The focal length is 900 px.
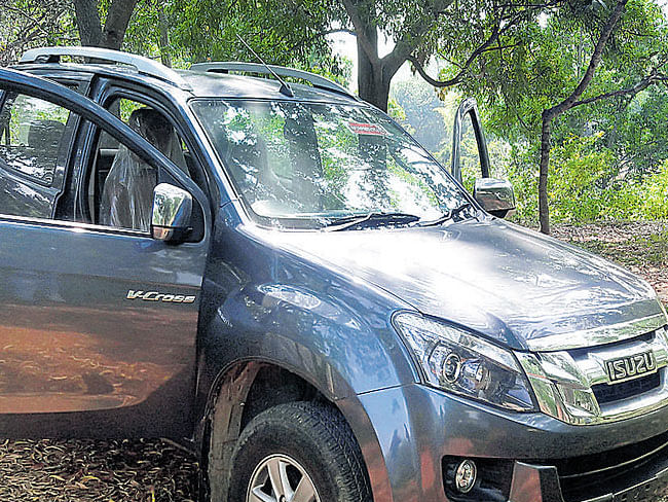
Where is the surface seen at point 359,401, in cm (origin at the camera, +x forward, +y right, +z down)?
(297, 8, 50)

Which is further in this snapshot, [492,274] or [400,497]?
[492,274]

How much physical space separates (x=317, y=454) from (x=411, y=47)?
42.2 ft

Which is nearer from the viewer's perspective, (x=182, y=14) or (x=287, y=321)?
(x=287, y=321)

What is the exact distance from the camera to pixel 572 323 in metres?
3.15

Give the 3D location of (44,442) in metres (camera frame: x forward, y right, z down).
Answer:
(4.94, -1.61, 1.07)

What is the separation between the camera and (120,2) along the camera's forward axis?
30.9 ft

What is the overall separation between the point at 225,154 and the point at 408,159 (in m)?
1.07

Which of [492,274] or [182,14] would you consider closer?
[492,274]

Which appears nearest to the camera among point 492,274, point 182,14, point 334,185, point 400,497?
point 400,497

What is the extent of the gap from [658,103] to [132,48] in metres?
24.3

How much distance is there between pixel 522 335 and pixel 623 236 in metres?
12.9

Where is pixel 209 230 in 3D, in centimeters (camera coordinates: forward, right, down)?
(365, -51, -8)

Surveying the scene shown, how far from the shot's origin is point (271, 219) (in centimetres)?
368

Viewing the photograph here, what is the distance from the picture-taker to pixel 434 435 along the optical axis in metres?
2.86

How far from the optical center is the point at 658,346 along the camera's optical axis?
134 inches

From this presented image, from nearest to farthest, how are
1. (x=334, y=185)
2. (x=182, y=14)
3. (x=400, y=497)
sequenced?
(x=400, y=497) < (x=334, y=185) < (x=182, y=14)

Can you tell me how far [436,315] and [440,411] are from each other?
33 centimetres

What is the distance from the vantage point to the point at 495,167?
128ft

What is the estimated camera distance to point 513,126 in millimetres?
21535

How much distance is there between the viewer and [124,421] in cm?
378

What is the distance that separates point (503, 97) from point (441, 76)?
2.11m

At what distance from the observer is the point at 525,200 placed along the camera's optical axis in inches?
904
